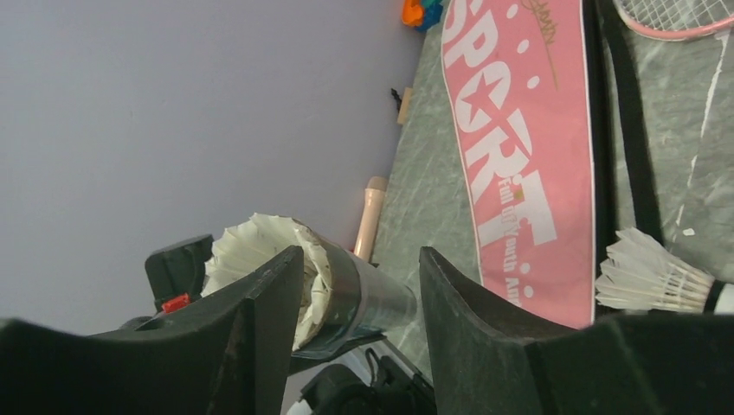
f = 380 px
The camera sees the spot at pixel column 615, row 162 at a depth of 348 millimetres.
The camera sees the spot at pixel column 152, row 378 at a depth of 51 millimetres.
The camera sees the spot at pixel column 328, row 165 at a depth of 741 millimetres.
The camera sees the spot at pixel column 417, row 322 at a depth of 563 millimetres.
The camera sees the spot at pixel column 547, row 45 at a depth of 435 millimetres.
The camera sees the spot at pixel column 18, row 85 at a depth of 524 millimetres.
